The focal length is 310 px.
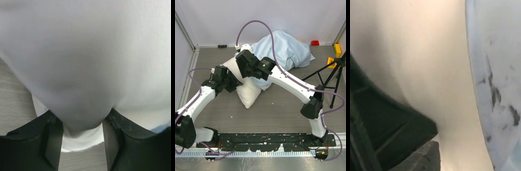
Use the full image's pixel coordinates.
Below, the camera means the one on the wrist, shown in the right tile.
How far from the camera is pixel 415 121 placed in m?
0.235

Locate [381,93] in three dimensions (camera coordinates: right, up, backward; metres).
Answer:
(-0.034, -0.006, -0.213)

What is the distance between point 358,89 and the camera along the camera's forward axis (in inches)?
7.89

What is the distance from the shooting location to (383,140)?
21.2 cm

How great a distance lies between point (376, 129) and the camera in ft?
0.689

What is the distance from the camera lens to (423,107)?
0.812ft

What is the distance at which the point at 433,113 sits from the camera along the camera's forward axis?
0.808 ft

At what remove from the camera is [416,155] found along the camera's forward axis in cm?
12.2

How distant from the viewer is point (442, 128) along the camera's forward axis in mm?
247

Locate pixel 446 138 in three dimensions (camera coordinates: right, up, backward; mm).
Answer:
(10, -43, -249)

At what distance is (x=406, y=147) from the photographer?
8.84 inches
